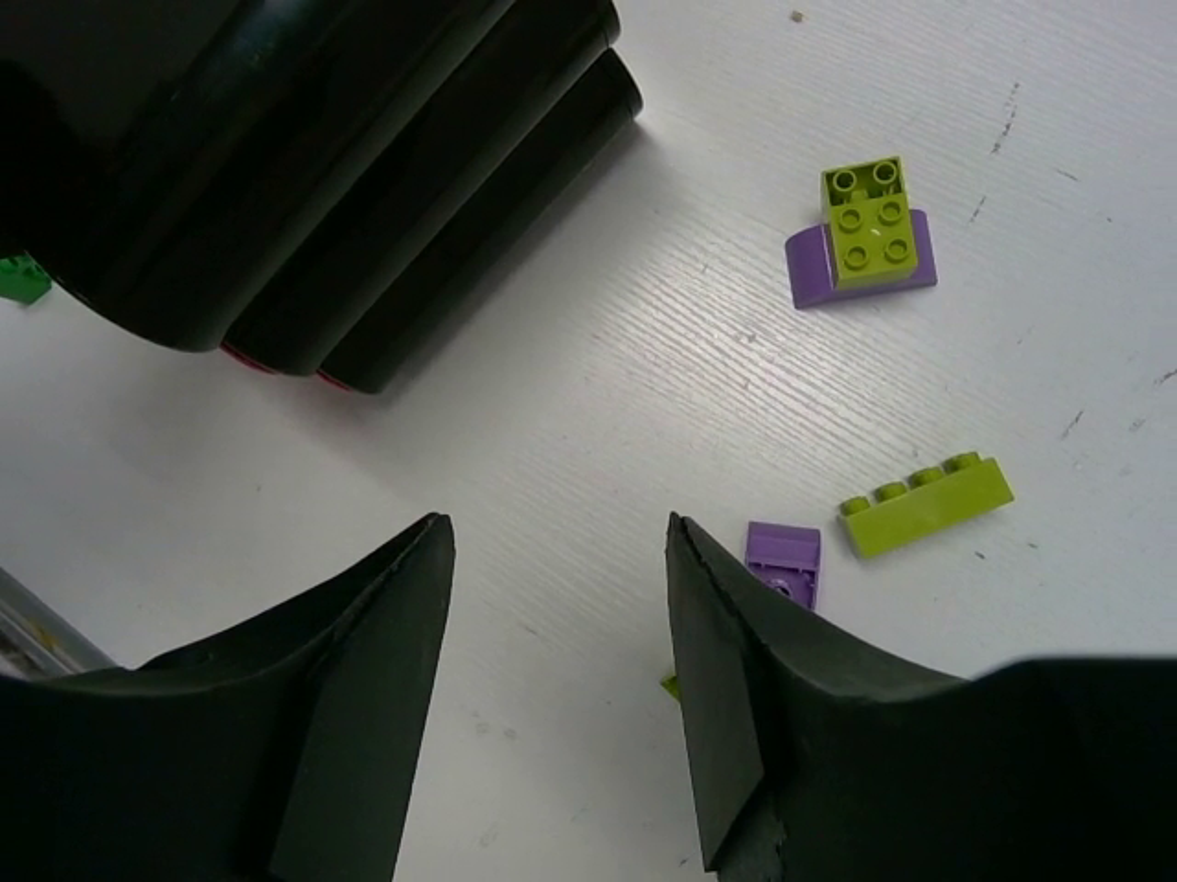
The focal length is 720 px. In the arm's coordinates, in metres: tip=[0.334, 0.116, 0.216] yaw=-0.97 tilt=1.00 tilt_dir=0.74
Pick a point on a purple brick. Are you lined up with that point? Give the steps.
Purple brick: at (806, 248)
Spot straight below the gripper: (666, 526)
Offset right in the picture ≈ 0.066 m
Offset up in the picture ≈ 0.127 m
Picture right, in the arm's axes = (cos(yaw), sin(yaw)) = (cos(-0.97), sin(-0.97)) = (0.565, -0.825)
Picture up, in the arm's axes = (-sin(yaw), cos(yaw)) = (0.825, 0.565)
Move = offset right × picture right + offset up × picture up = 0.066 × (0.565, -0.825) + 0.127 × (0.825, 0.565) = (0.142, 0.017) m
New position = tip + move = (0.334, 0.116) + (0.142, 0.017) = (0.476, 0.133) m
Distance to move = √(0.142² + 0.017²) = 0.143 m
Lined up (within 0.02 m)? 0.143 ≥ 0.02, so no
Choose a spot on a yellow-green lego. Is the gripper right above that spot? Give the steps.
Yellow-green lego: at (946, 495)
Spot straight below the gripper: (666, 526)
Offset right in the picture ≈ 0.118 m
Offset up in the picture ≈ 0.014 m
Picture right, in the arm's axes = (cos(yaw), sin(yaw)) = (cos(-0.97), sin(-0.97)) = (0.565, -0.825)
Picture up, in the arm's axes = (-sin(yaw), cos(yaw)) = (0.825, 0.565)
Move = offset right × picture right + offset up × picture up = 0.118 × (0.565, -0.825) + 0.014 × (0.825, 0.565) = (0.078, -0.089) m
New position = tip + move = (0.334, 0.116) + (0.078, -0.089) = (0.412, 0.027) m
Distance to move = √(0.078² + (-0.089)²) = 0.118 m
Lined up (within 0.02 m)? 0.118 ≥ 0.02, so no
